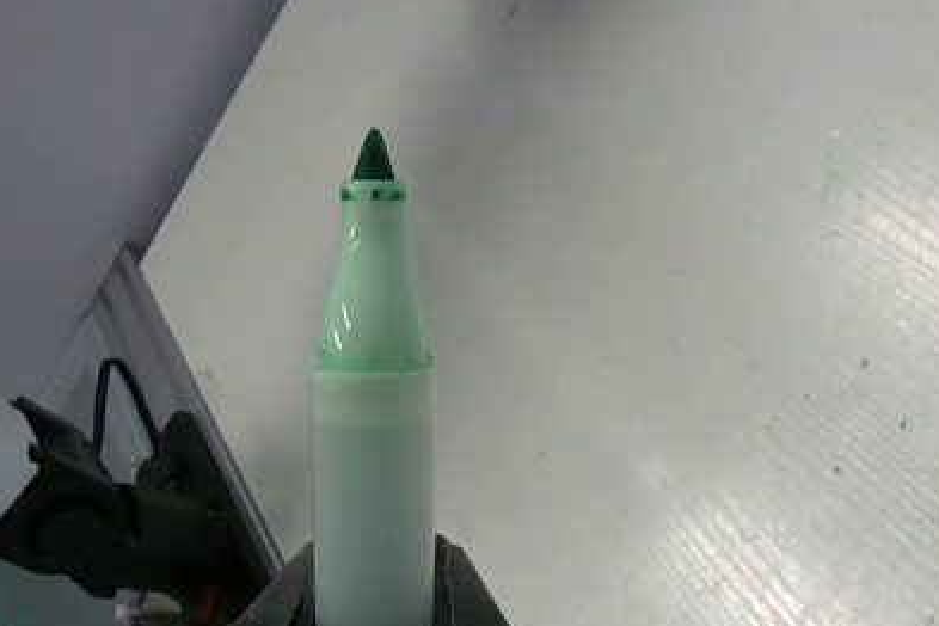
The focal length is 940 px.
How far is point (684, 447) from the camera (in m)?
0.375
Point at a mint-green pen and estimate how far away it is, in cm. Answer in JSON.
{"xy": [369, 385], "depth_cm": 10.1}
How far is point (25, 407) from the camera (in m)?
0.500
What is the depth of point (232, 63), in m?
0.695
